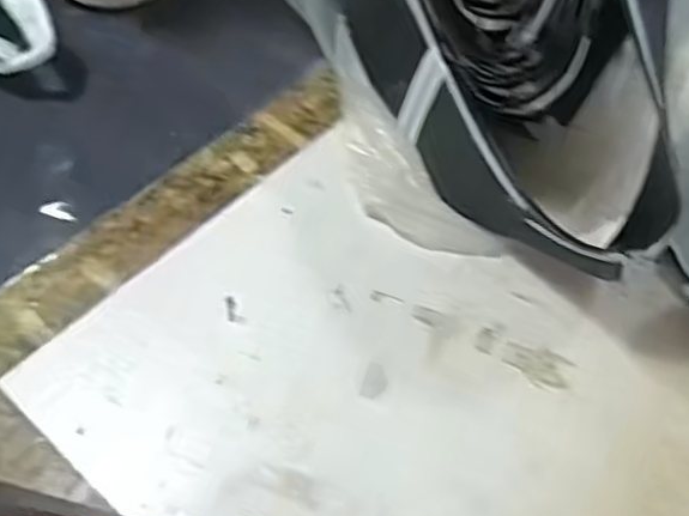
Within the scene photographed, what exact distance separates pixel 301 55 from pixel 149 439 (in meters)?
0.237

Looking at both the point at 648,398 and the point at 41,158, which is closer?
the point at 648,398

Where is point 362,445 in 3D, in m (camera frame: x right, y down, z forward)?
(0.009, 0.078, 0.367)

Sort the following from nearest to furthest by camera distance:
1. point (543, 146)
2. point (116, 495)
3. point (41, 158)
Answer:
point (116, 495) → point (543, 146) → point (41, 158)

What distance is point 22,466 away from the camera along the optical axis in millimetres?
370

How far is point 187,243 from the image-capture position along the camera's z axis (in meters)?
0.426

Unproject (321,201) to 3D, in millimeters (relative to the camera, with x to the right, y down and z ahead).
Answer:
(-10, -28, 428)

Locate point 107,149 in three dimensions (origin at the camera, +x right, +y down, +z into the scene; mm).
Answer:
(-127, -61, 488)

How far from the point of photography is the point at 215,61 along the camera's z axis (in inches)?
20.09

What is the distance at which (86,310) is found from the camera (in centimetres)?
40.9

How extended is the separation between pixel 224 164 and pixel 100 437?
5.78 inches

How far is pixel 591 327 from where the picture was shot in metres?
0.386

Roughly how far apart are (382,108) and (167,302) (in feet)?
0.473

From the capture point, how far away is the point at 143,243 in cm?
42.7

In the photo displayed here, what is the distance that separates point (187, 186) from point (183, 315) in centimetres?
7.4

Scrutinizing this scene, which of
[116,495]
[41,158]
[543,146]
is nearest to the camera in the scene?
[116,495]

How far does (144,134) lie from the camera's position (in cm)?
49.2

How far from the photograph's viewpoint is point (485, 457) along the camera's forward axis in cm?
36.2

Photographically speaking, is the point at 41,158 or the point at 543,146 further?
the point at 41,158

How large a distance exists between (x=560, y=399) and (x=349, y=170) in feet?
0.507

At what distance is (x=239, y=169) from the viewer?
1.471ft

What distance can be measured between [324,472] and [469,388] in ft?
0.232
